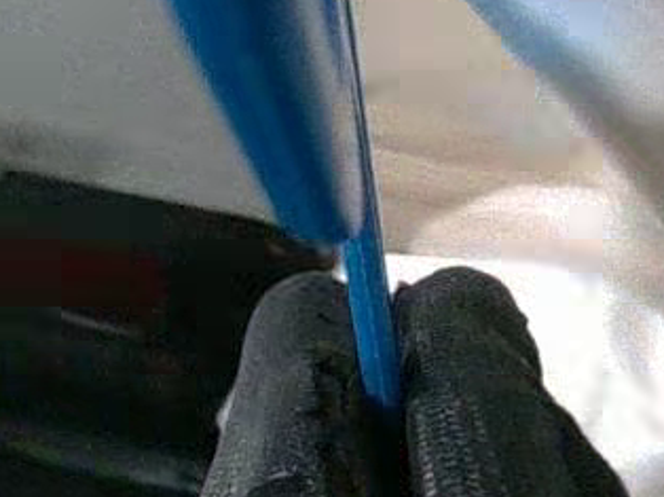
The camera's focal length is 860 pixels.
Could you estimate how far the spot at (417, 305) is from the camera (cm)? About 8.3 centimeters
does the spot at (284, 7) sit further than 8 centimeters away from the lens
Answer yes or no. No
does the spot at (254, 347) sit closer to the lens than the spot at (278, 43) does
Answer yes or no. No
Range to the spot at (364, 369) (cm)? About 7.3 centimeters
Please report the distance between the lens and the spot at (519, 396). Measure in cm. About 6.9 centimeters
